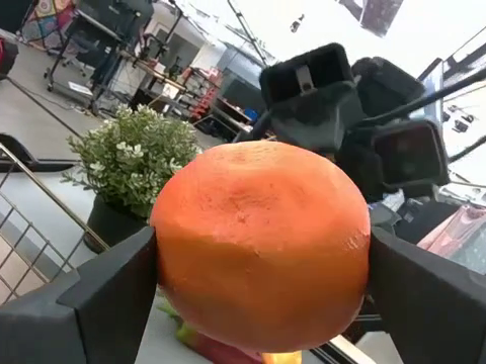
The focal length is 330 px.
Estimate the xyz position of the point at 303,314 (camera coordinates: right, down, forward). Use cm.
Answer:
(1.6, 3.5, 8.7)

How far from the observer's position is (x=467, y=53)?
3.161m

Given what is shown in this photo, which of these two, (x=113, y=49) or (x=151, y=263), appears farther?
(x=113, y=49)

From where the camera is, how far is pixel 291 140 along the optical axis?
0.611ft

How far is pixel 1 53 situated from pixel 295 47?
3603mm

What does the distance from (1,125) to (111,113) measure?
1.792 m

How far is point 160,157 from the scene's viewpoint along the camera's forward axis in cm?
41.2

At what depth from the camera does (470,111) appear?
154.05 inches

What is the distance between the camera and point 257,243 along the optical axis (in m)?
0.084

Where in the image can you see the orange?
(259, 235)

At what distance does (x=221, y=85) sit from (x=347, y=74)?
17.026 feet

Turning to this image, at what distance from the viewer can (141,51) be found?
14.441 feet

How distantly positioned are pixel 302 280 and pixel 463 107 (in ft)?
15.610

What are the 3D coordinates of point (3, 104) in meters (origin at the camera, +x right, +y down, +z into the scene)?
(-2.019, -0.653, 2.675)

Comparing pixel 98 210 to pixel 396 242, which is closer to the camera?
pixel 396 242

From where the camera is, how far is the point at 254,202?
0.292ft

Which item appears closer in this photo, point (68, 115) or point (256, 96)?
point (68, 115)

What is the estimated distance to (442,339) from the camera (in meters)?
0.071
